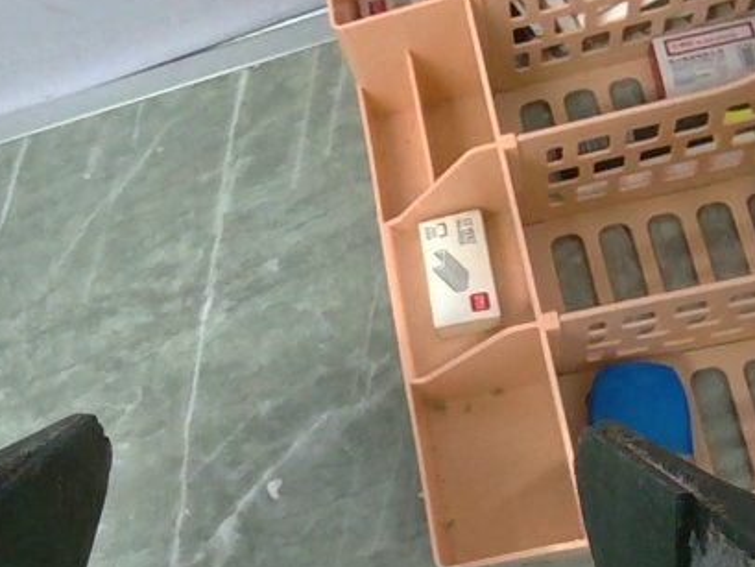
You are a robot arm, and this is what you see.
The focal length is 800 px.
Prompt: Before I do anything, I need to know how wide the white box at <456, 259> is. I need it in centimetres.
Response: Somewhere near 2.9 centimeters.

Prompt: I'd like the real length of the white box at <456, 259>, please. I need it in centimetres.
Response: That's around 5.5 centimeters.

